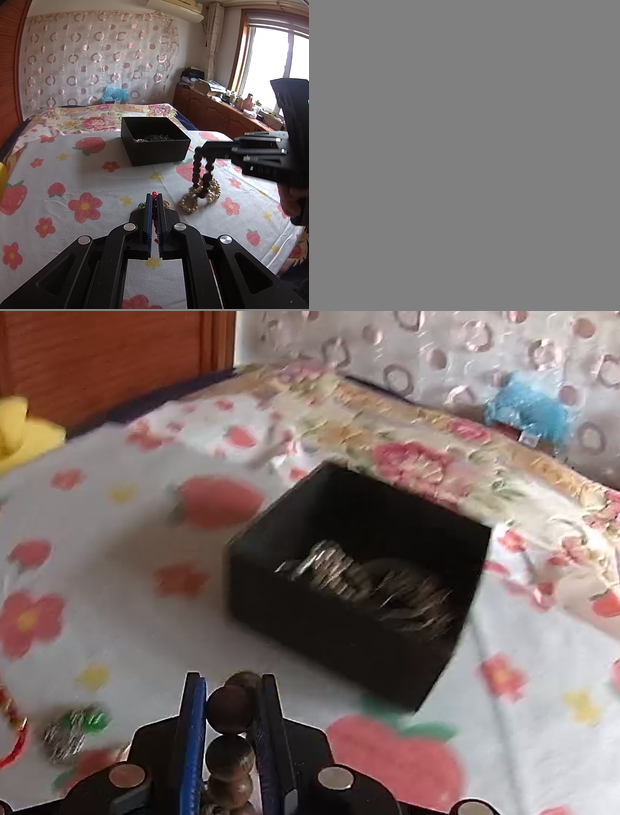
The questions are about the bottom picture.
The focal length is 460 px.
The black box at pixel (351, 626): less than 40 cm from camera?
[A] Yes [B] No
=> [A] Yes
By how much does the camera's distance to the spot at (263, 484) exceed its distance to the spot at (185, 705)?
[A] 29.1 cm [B] 15.4 cm
=> [A] 29.1 cm
how far between the spot at (185, 705) and the black box at pixel (351, 626)
[A] 18.8 cm [B] 39.6 cm [C] 13.0 cm [D] 27.3 cm
=> [C] 13.0 cm
